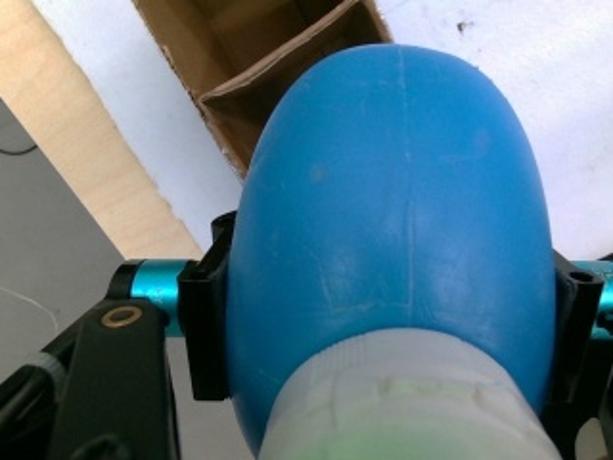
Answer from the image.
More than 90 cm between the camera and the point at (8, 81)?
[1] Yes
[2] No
2
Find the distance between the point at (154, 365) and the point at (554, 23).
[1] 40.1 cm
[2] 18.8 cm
1
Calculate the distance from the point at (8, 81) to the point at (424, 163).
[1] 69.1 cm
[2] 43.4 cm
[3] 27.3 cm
2
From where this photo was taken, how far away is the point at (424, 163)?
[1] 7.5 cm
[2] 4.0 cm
1
